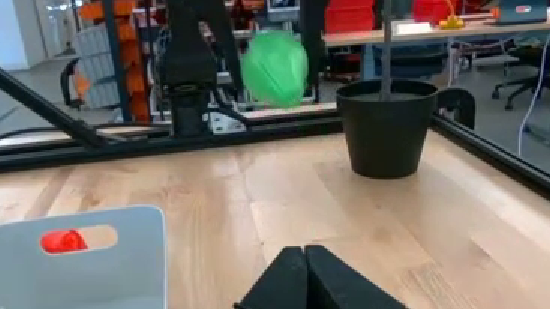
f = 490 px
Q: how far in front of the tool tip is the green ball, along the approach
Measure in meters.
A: 0.229
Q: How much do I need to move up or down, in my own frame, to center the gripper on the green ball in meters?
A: up 0.019
